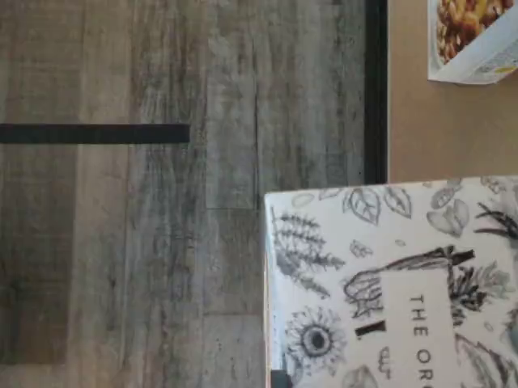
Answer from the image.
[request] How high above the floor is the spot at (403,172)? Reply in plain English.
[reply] The spot at (403,172) is 7.2cm above the floor.
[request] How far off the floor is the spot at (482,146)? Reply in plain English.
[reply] Measured up from the floor, the spot at (482,146) is at 7.5cm.
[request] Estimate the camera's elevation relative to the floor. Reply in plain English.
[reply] The lens's height over the floor is 45.5cm.
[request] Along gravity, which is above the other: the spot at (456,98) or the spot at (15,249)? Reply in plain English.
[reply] The one that's higher is the spot at (456,98).
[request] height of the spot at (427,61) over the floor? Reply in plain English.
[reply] Measured up from the floor, the spot at (427,61) is at 7.4cm.
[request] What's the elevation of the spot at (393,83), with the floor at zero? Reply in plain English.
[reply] The spot at (393,83) is 7.3cm above the floor.
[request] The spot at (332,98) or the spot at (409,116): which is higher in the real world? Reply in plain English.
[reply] The one that's higher is the spot at (409,116).
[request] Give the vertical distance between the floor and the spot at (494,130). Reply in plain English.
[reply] The spot at (494,130) is 7.5cm above the floor.
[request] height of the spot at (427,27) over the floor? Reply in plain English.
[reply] Relative to the floor, the height of the spot at (427,27) is 7.4cm.
